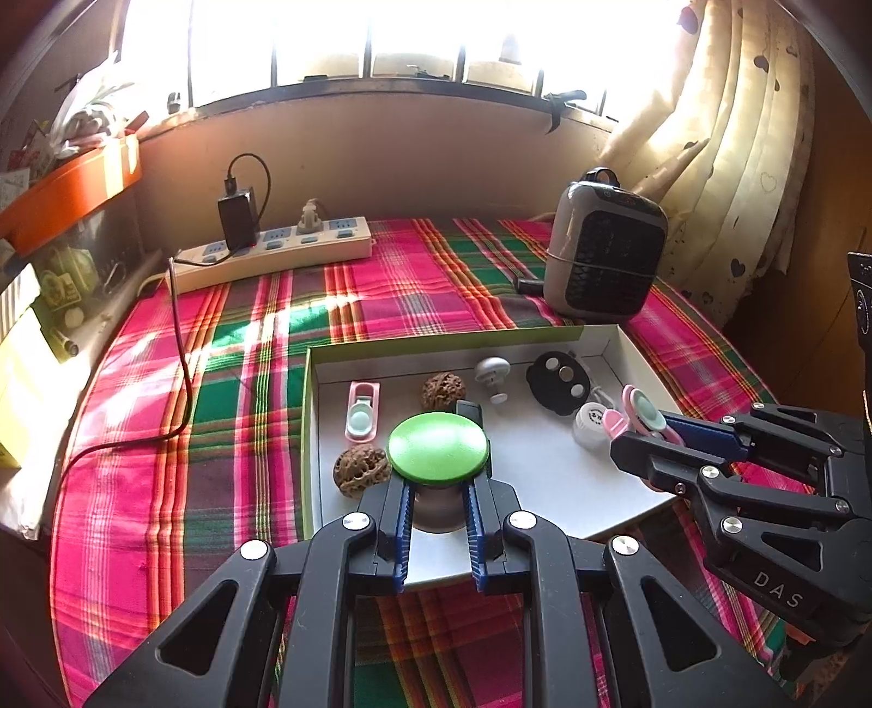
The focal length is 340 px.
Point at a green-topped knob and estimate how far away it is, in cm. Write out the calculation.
Location: (437, 448)
Edge pixels: (387, 449), (488, 449)
Size in pixels = 488 − 387 = 101 px
True size ≈ 3.3 cm
Distance from the camera = focal length × true size ÷ size in pixels = 340 × 3.3 ÷ 101 = 11.1 cm
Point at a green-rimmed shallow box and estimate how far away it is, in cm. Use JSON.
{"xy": [570, 485], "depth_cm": 18.8}
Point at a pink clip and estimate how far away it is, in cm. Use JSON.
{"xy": [361, 419], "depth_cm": 18.3}
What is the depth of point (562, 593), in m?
0.053
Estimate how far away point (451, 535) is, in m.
0.163
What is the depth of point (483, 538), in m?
0.074
